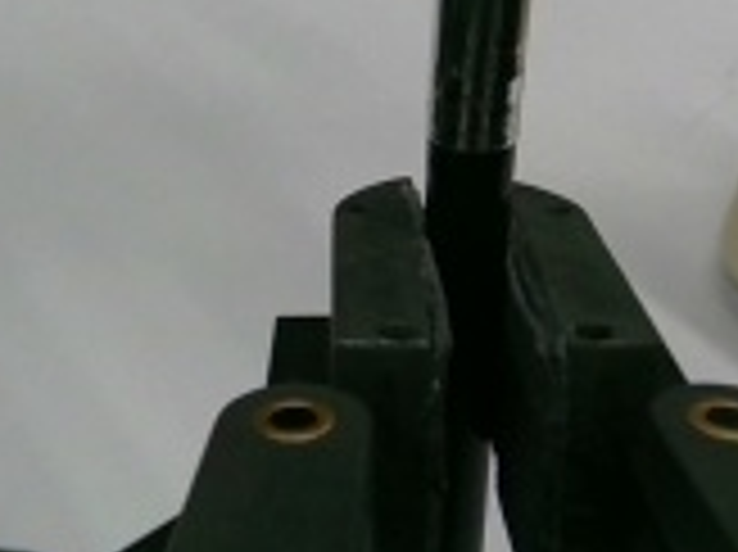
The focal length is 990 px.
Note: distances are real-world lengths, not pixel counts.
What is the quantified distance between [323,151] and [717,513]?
0.271 meters

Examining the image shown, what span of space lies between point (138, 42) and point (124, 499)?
0.189 meters

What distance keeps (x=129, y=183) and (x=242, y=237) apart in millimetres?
43

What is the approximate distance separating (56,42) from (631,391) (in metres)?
0.324

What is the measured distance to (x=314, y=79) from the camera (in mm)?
350

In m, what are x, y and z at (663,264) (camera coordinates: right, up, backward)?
(0.089, 0.004, -0.298)

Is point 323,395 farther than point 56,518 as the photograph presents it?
No

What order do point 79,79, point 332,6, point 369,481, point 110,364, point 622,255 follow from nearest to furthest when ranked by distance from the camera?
1. point 369,481
2. point 110,364
3. point 622,255
4. point 79,79
5. point 332,6

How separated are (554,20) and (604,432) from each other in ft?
1.099

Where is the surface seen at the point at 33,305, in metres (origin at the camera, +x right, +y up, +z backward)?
(-0.092, -0.008, -0.272)

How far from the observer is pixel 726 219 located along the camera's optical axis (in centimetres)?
28.5

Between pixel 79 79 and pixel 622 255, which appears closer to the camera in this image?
pixel 622 255

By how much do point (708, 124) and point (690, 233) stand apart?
0.193ft

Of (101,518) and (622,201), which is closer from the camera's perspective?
(101,518)

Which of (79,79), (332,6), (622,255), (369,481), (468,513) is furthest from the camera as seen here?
(332,6)

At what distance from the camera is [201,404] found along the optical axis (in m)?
0.254

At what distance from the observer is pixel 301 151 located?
1.059ft

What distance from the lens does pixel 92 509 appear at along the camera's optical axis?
23.2cm

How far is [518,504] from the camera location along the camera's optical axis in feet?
0.283

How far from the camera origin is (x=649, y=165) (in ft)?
1.080

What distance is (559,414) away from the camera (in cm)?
7.7

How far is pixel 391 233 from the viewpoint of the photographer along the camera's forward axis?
0.309ft

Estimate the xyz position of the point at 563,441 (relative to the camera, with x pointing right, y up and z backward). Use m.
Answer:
(0.015, -0.013, -0.077)
